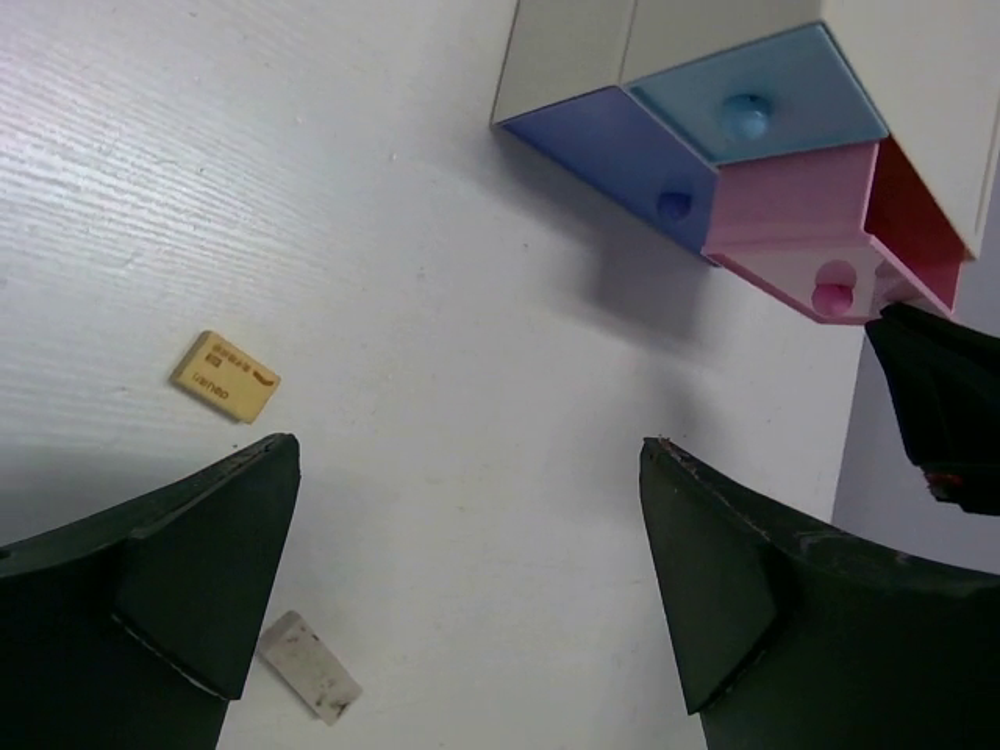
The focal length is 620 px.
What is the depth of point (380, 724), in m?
0.304
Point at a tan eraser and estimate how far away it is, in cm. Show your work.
Pixel: (227, 377)
Edge pixels: (186, 353), (264, 405)
Apparent size = √((264 - 186)² + (405 - 353)²) = 94 px
True size ≈ 3.4 cm
Depth = focal length × true size / apparent size = 620 × 3.4 / 94 = 22.4 cm
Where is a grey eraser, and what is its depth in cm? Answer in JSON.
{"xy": [310, 667], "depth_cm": 26.3}
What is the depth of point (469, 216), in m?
0.308
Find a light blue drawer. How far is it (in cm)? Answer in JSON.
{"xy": [766, 102], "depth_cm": 23.6}
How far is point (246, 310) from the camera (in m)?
0.242
